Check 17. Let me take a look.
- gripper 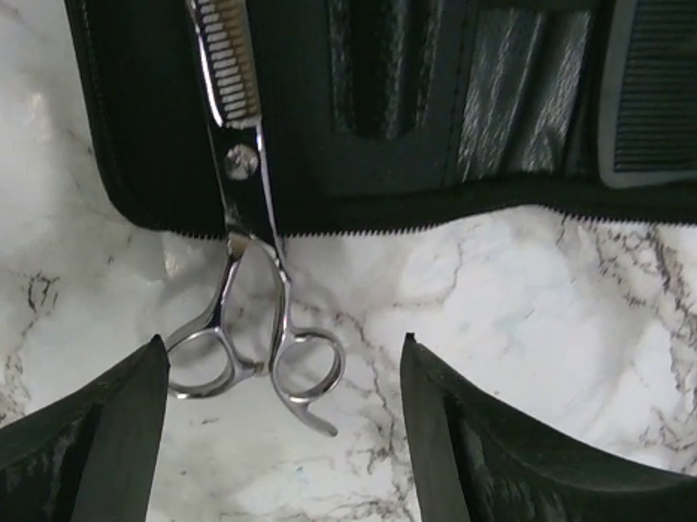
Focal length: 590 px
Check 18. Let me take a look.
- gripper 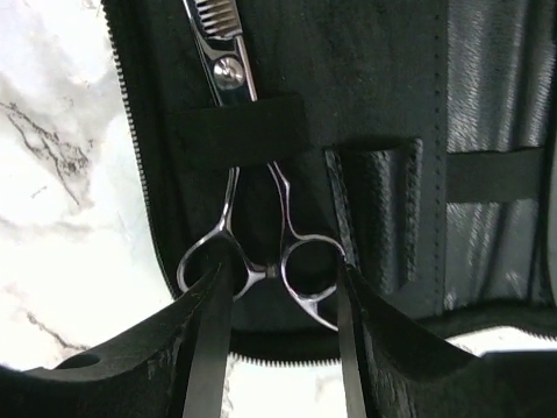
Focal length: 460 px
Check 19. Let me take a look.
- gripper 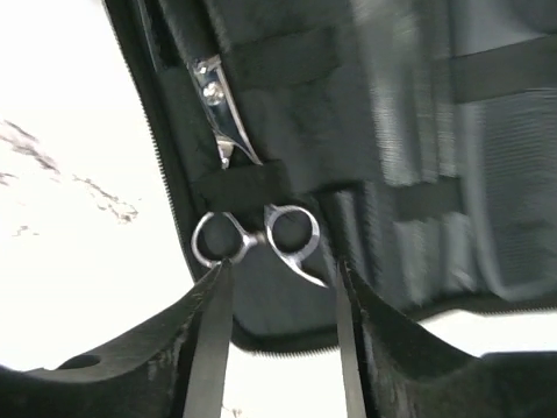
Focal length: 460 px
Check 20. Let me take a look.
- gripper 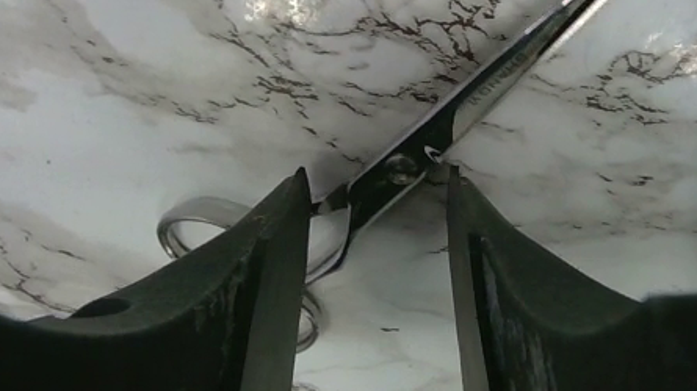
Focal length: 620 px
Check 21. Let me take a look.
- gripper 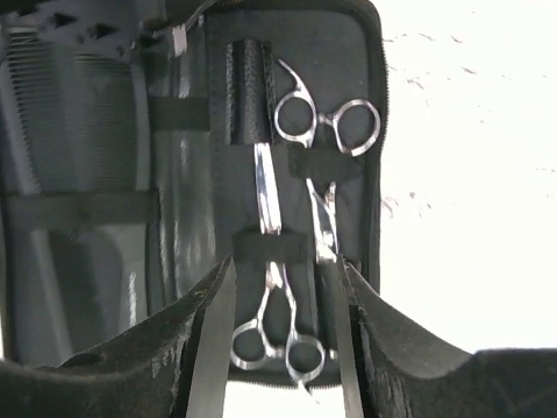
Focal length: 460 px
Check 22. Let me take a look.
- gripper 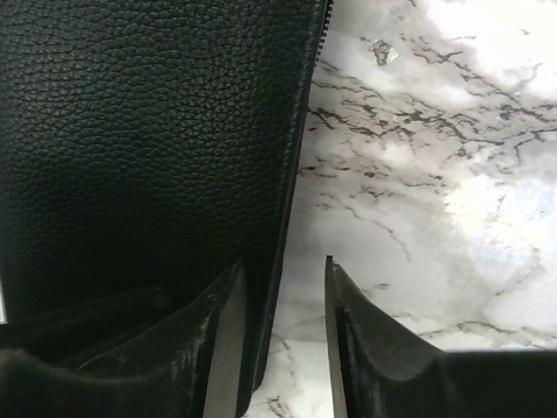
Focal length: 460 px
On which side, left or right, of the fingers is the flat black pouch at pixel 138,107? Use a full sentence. For alignment with the flat black pouch at pixel 138,107, the direction of travel is left.
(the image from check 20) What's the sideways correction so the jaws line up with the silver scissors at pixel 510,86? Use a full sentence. The lateral offset of the silver scissors at pixel 510,86 from the gripper fingertips is 3.0 cm right.
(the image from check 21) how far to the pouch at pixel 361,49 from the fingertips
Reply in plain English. Distance from the fingertips to the pouch at pixel 361,49: 14.4 cm.
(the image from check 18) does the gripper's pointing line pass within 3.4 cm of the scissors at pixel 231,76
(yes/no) no
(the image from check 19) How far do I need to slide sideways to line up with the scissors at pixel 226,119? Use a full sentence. Centering the tool tip on the scissors at pixel 226,119 calls for a sideways translation of 2.5 cm left.
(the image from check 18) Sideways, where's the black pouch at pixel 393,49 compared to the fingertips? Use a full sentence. To line the gripper up with the black pouch at pixel 393,49, it needs to move 3.2 cm right.
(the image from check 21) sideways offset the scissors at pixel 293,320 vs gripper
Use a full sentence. With respect to the gripper tips, the lateral displacement of the scissors at pixel 293,320 is 0.1 cm right.
